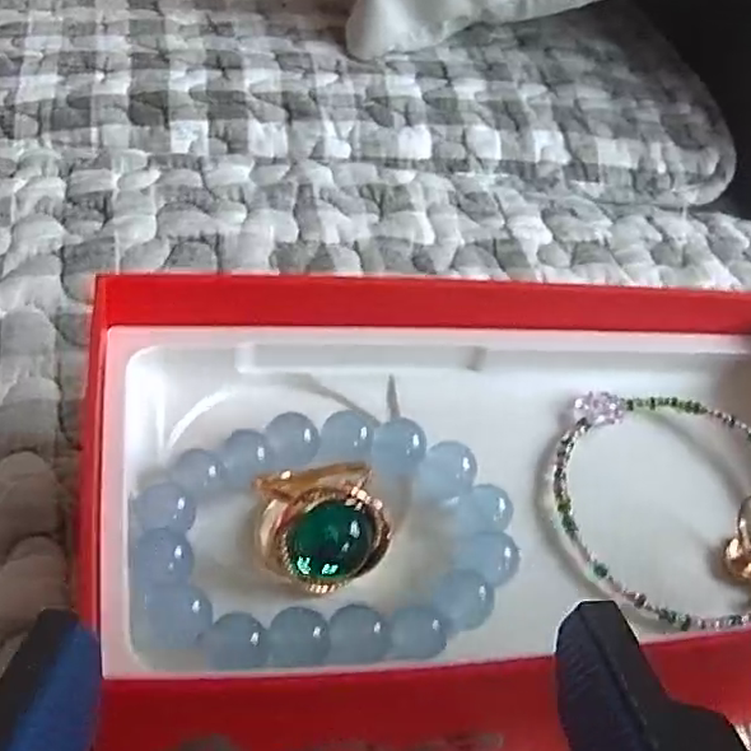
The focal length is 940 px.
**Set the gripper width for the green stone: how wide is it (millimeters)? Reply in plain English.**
The real-world width of the green stone is close to 17 millimetres.

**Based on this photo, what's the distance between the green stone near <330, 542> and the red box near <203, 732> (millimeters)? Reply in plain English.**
Straight-line distance, the green stone near <330, 542> to the red box near <203, 732>: 42 millimetres.

